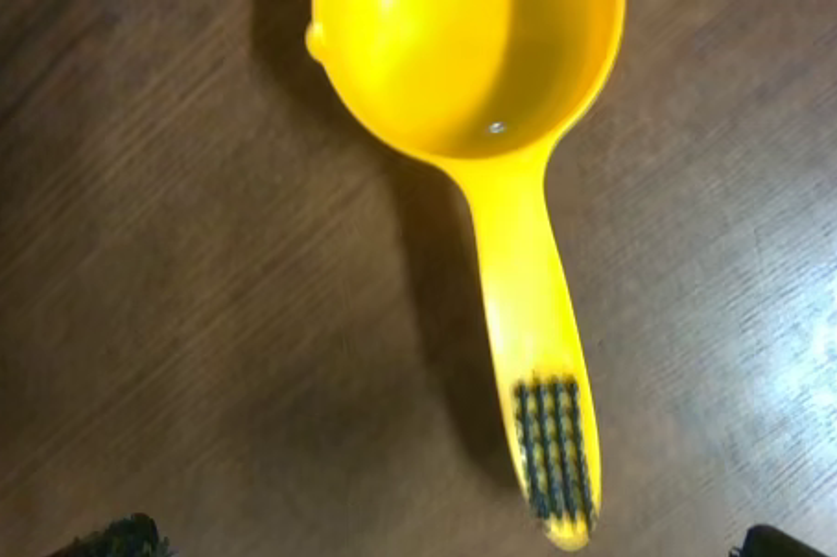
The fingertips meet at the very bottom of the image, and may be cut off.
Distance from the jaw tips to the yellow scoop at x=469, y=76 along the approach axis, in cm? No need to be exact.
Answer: 10cm more.
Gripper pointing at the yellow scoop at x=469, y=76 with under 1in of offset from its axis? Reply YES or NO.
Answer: NO
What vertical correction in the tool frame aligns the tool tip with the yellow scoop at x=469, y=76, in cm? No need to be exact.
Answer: Shift 7cm up.
